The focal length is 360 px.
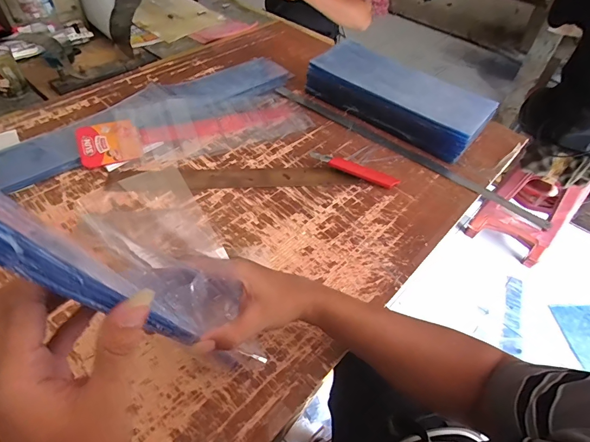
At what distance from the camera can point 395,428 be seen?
1.733 feet

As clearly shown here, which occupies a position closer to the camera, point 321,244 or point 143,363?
point 143,363

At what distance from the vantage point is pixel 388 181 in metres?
0.65

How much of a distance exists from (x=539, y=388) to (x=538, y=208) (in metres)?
1.74

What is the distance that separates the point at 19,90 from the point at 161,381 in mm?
705

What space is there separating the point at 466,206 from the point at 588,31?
106.7cm

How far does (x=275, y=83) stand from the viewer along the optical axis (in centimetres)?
85.1

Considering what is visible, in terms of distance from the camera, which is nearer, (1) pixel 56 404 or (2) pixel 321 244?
(1) pixel 56 404

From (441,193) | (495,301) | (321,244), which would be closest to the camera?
(321,244)

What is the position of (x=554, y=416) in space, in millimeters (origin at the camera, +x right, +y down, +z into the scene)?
(208, 157, 283)

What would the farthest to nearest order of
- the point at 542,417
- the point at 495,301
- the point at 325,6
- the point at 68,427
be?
the point at 495,301, the point at 325,6, the point at 542,417, the point at 68,427

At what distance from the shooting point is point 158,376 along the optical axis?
0.43 metres

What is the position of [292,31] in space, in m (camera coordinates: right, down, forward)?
(-0.008, -0.563, 1.066)

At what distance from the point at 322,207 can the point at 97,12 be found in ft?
2.87

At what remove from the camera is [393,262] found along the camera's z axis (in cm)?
55.2

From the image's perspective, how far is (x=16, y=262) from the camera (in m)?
0.15

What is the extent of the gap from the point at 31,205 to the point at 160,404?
1.272 ft

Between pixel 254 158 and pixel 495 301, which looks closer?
pixel 254 158

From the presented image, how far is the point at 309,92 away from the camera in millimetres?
838

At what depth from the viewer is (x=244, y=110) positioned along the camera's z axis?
77.5 centimetres

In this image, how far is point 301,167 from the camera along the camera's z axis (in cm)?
67.1

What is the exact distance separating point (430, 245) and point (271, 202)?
27.1cm

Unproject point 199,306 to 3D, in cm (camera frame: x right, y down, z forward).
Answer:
(-8.2, 7.4, 31.4)
